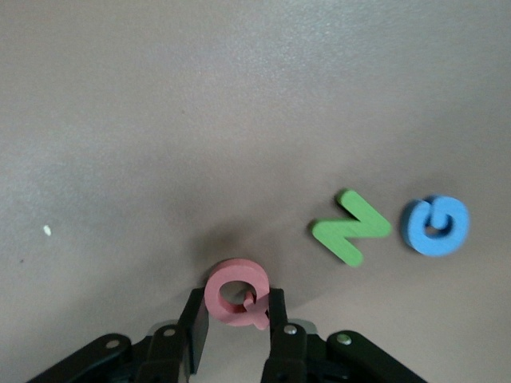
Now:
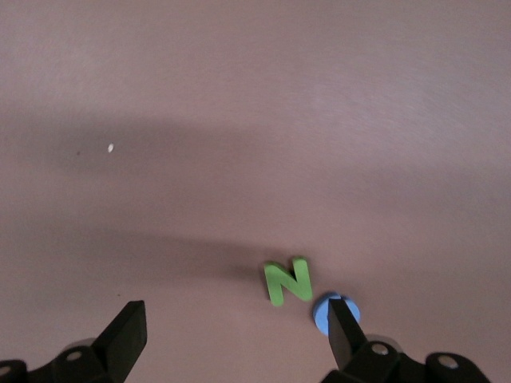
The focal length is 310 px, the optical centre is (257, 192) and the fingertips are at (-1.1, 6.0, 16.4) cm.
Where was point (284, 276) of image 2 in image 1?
[341, 225]
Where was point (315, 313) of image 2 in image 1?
[409, 240]
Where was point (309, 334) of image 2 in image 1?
[418, 268]
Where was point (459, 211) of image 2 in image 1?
out of view
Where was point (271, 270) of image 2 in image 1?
[320, 230]
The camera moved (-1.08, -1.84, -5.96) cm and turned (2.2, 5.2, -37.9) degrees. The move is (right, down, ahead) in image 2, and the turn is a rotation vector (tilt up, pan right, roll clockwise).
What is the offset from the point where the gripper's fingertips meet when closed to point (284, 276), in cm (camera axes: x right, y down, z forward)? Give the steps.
Match in image 1: (341, 225)
Lens distortion: small, but the point shifts too little to triangulate reliably
Estimated depth: about 21.0 cm
Right of the camera = (x - centre x) * depth / focal length = (284 - 257) * 21.0 / 310 = 1.8 cm
Down from the camera = (y - centre y) * depth / focal length = (276 - 192) * 21.0 / 310 = 5.7 cm
Offset = (right, down, depth) - fingertips = (1.8, 5.7, 21.0) - (-1.1, 6.0, 16.4) = (2.9, -0.3, 4.6) cm
Is that point where the fingertips would close? no
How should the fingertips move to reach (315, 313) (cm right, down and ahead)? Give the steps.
Match in image 1: (409, 240)
Lens distortion: small
Corrected for the turn = (409, 240) rotated by (-2.2, -5.2, 37.9) degrees = (316, 323)
Shift in y = 323 - 313 = 10 px
Pixels from centre = 323 - 192 = 131 px
Depth = (focal length * move down - pixels from centre * move ahead) / shift = (310 * (-1.84) - 131 * (-5.96)) / 10 = (-570.4 - (-780.76)) / 10 = 210.36 / 10 = 21.0 cm
Right of the camera = (x - centre x) * depth / focal length = (315 - 257) * 21.0 / 310 = 3.9 cm
Down from the camera = (y - centre y) * depth / focal length = (313 - 192) * 21.0 / 310 = 8.2 cm
Offset = (right, down, depth) - fingertips = (3.9, 8.2, 21.0) - (-1.1, 6.0, 16.4) = (5.0, 2.2, 4.6) cm
Is that point where the fingertips would close? no
